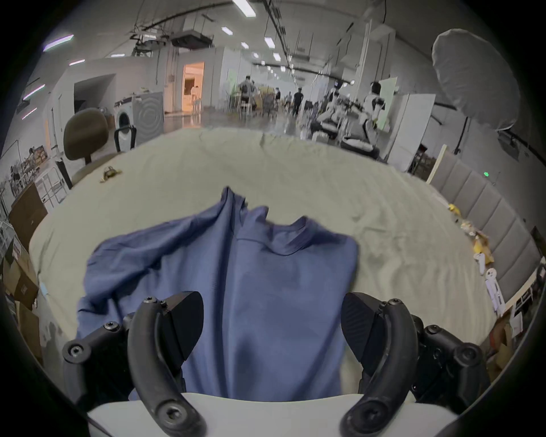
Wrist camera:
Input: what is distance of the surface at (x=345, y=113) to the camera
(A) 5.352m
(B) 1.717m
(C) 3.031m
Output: (C) 3.031m
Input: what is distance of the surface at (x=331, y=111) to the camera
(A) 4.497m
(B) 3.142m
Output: (B) 3.142m
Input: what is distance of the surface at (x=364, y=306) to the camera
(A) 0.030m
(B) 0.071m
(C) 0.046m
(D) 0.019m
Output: (B) 0.071m
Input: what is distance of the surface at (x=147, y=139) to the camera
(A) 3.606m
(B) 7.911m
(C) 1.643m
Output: (C) 1.643m
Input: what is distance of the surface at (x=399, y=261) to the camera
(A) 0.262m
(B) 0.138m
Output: (A) 0.262m
